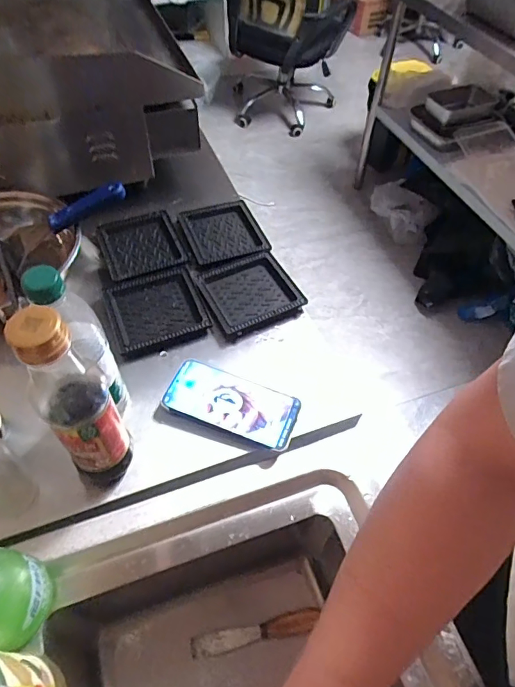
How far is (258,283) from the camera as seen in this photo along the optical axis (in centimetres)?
73.7

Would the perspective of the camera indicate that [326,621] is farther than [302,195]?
No

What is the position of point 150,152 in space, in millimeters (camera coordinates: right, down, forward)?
(-201, -357, 861)

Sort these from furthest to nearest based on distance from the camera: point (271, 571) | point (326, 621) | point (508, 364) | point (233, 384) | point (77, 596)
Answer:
point (271, 571) > point (233, 384) > point (77, 596) > point (326, 621) > point (508, 364)

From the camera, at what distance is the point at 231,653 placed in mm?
643

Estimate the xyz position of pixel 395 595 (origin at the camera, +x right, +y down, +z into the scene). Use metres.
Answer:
(0.092, 0.167, 0.305)

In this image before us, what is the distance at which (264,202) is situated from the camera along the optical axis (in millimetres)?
2679

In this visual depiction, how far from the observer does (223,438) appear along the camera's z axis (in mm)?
570

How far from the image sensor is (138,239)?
79.9cm

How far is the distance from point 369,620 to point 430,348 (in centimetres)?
174.8

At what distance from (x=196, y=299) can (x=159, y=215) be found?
8.96 inches

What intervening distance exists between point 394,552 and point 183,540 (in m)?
0.287

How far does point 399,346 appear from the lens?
1929 millimetres

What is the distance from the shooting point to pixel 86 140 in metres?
0.822

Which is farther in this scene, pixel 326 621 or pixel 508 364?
pixel 326 621

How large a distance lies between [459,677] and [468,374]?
1560 millimetres

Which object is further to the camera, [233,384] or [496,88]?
[496,88]

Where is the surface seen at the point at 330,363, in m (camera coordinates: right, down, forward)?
(0.300, 0.083, 1.893)

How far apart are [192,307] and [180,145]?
0.371 meters

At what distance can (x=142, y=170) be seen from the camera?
0.864 meters

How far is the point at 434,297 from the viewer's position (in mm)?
2025

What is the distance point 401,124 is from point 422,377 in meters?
1.146

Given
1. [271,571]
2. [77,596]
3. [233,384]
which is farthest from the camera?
[271,571]
